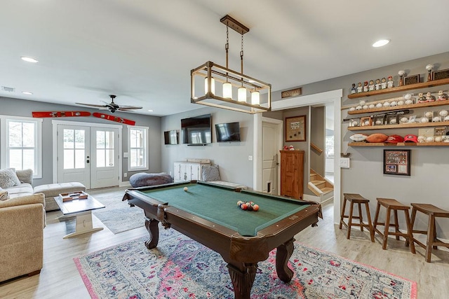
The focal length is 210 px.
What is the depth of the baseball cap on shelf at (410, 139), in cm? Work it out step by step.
Edges: (403, 138), (417, 138)
Physical span: about 19.2 cm
Span in pixels = 417 - 403 = 14 px
Distance = focal length * physical span / span in pixels = 210 * 19.2 / 14 = 288.0 cm
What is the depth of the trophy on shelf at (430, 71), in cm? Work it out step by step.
Edges: (430, 63), (428, 81)
Physical span: about 23.1 cm
Span in pixels = sqrt((430 - 428)^2 + (81 - 63)^2) = 18 px
Distance = focal length * physical span / span in pixels = 210 * 23.1 / 18 = 269.5 cm
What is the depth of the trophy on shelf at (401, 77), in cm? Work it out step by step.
Edges: (401, 70), (402, 85)
Physical span: about 22.3 cm
Span in pixels = sqrt((402 - 401)^2 + (85 - 70)^2) = 15 px
Distance = focal length * physical span / span in pixels = 210 * 22.3 / 15 = 312.2 cm
